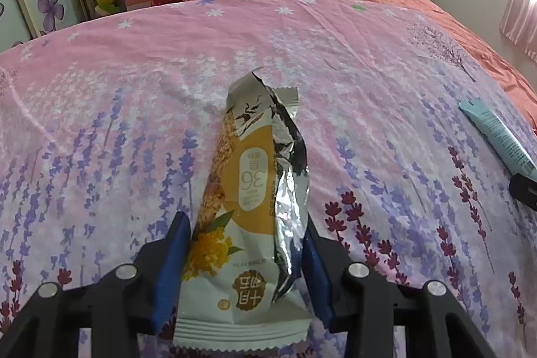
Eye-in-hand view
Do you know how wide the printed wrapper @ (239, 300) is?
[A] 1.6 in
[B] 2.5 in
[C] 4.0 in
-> A
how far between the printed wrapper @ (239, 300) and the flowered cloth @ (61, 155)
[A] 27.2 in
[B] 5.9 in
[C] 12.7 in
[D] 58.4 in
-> B
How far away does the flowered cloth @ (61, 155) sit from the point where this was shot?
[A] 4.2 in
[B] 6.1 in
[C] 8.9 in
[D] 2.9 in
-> B
